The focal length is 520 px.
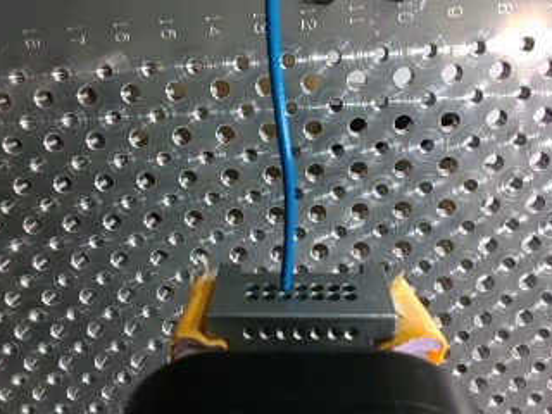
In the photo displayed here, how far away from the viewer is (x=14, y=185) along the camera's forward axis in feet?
0.834

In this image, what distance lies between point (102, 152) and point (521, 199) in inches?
7.66

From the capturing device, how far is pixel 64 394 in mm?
293

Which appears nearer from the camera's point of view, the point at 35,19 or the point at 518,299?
the point at 35,19

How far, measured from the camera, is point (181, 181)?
9.77 inches

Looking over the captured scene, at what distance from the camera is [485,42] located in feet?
0.709

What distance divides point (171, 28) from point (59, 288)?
14.3 cm

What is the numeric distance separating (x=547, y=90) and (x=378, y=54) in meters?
0.074

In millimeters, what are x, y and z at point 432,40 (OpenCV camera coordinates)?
(65, -69, 218)

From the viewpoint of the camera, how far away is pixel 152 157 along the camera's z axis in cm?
24.4

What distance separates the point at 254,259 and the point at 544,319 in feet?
0.485

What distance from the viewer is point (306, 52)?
8.80 inches

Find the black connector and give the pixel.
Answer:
(301, 309)

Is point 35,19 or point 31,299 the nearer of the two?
point 35,19

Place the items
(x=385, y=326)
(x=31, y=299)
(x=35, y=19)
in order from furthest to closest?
(x=31, y=299), (x=35, y=19), (x=385, y=326)

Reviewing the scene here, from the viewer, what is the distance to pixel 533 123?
225mm

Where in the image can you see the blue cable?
(288, 175)

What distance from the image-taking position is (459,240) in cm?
24.5

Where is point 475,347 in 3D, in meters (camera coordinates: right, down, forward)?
(0.102, 0.072, 0.263)
